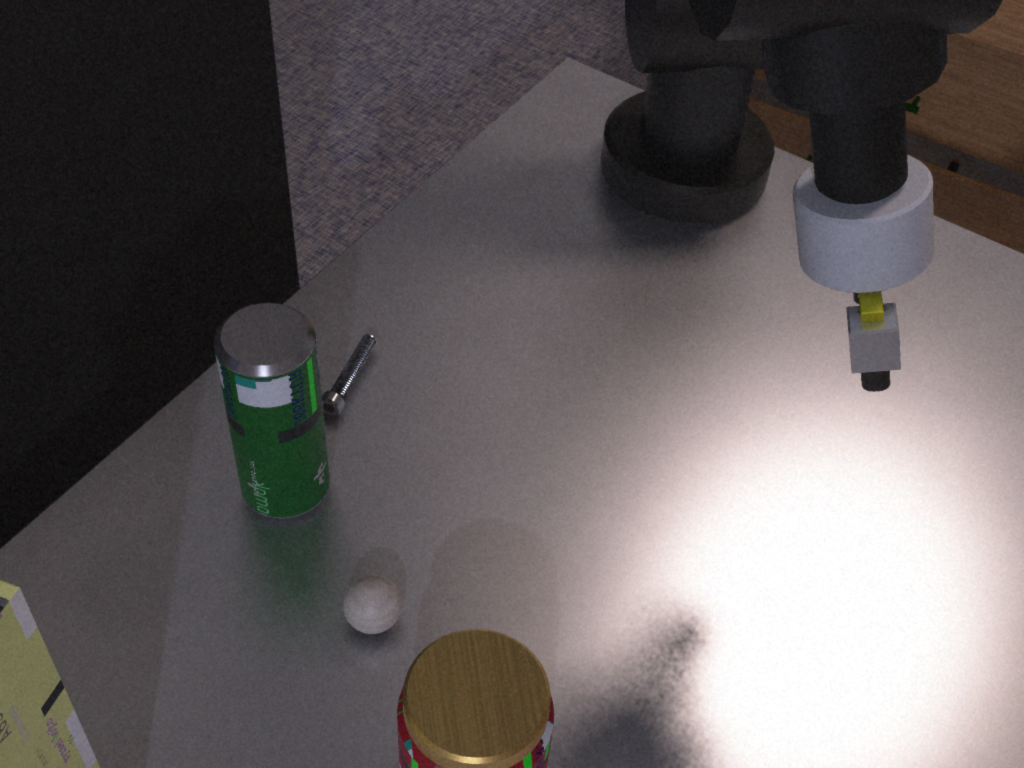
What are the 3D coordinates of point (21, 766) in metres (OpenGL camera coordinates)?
(-0.189, -0.147, -0.498)

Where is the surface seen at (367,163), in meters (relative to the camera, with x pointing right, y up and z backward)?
(-0.230, 0.352, -2.059)

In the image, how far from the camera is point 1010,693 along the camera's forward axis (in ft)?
2.33

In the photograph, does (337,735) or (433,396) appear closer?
(337,735)

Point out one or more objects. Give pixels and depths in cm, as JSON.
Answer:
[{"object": "bolt", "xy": [347, 376], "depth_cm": 82.2}, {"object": "can", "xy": [274, 408], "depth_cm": 68.3}]

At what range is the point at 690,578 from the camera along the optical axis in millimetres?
749

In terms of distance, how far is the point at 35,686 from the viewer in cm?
48.9

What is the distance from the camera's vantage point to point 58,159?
113.2 cm

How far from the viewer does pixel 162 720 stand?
67.6cm

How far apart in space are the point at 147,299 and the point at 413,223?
1.632ft

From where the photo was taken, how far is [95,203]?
47.15 inches

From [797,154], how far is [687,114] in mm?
1172

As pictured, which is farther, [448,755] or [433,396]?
[433,396]

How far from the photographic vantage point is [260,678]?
694 mm

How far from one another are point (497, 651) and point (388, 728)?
11.0cm

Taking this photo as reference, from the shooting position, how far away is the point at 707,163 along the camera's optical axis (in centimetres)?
94.0

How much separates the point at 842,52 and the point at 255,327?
331 mm

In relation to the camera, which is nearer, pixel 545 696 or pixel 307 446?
pixel 545 696
